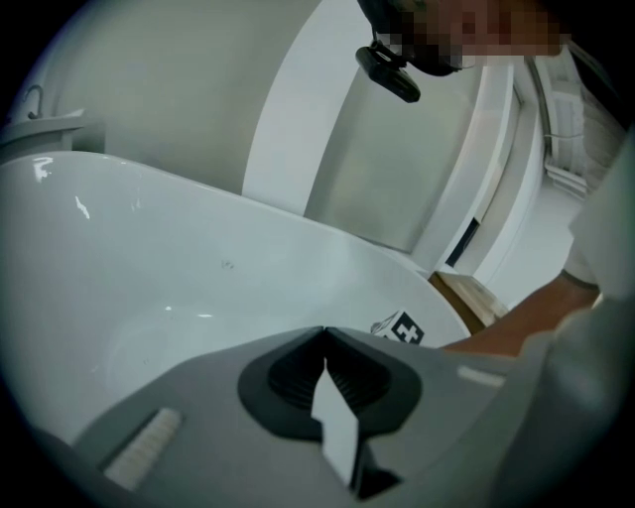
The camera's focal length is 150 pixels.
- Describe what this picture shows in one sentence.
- A wide-angle view from a grey and black gripper shows a glossy white bathtub with a small black-and-white patterned cube near its edge, and a person with a blurred face leaning in from the right.
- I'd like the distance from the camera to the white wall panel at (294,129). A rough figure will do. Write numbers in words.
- Three hundred thirty-three millimetres.
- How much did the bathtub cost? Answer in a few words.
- Can't tell from the photo.
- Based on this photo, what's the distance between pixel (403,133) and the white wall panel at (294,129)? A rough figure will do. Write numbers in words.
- Five hundred sixty millimetres.
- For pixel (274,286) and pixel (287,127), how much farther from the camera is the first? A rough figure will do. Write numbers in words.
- One hundred seventy-nine millimetres.
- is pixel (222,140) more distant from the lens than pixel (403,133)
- No.
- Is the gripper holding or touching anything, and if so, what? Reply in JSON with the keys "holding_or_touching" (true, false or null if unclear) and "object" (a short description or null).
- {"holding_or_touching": null, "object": "a flat, white, angular piece seen at the gripper's dark centre, which may be part of the gripper or something held"}
